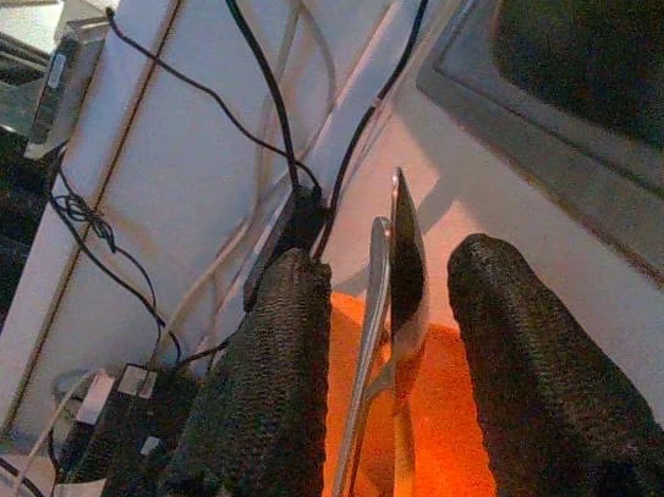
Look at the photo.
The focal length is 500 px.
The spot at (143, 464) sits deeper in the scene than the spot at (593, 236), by 33 cm.
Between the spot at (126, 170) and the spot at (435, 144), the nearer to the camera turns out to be the spot at (435, 144).
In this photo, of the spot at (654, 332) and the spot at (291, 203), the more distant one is the spot at (291, 203).
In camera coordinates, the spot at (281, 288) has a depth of 9 cm.
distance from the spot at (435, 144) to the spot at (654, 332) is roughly 21 cm
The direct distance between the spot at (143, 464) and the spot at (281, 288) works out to 49 cm.
